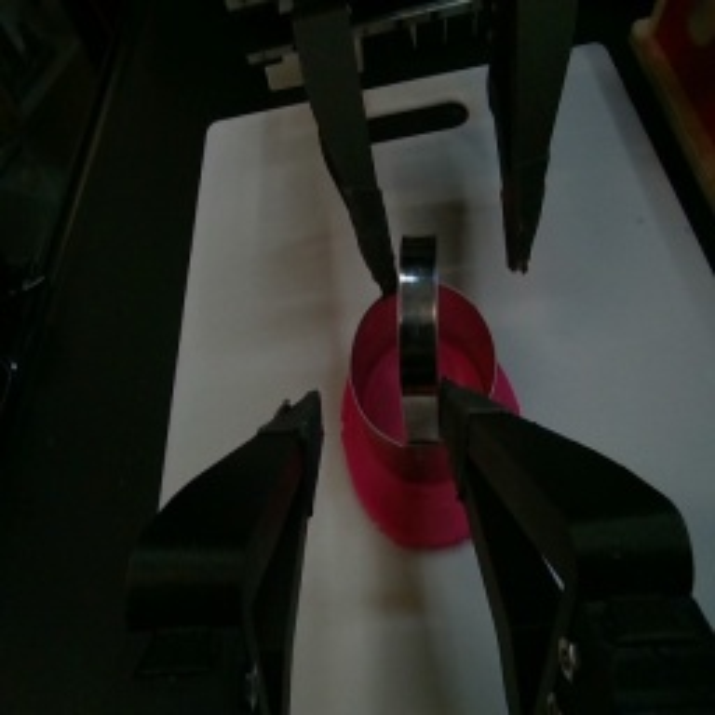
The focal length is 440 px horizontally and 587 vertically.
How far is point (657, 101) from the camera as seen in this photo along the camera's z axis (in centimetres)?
26.4

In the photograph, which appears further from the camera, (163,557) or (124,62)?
(124,62)

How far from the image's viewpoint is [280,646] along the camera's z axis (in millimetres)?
100

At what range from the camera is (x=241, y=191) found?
28.3cm

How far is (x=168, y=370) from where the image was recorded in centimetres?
23.4

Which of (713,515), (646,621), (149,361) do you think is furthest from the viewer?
(149,361)

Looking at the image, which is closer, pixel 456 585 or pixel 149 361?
pixel 456 585

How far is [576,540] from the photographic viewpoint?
0.232 ft

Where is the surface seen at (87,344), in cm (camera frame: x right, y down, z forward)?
(-15.3, -0.6, 24.8)

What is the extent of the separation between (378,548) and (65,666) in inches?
5.31

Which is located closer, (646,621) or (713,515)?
(646,621)

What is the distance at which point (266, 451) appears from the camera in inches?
4.03

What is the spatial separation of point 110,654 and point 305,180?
0.706ft

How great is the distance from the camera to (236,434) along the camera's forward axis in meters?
0.212

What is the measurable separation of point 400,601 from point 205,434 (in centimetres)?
11.0

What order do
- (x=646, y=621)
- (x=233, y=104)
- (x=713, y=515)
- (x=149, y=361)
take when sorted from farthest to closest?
(x=233, y=104)
(x=149, y=361)
(x=713, y=515)
(x=646, y=621)

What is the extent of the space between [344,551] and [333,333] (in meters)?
0.084

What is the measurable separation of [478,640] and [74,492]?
0.632ft

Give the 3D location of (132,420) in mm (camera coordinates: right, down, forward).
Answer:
(-114, 24, 223)

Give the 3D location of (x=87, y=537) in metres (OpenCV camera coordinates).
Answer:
(-0.124, 0.062, 0.201)

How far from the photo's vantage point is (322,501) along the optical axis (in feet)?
0.634

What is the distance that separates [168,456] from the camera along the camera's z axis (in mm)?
212

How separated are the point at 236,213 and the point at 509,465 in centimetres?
22.9
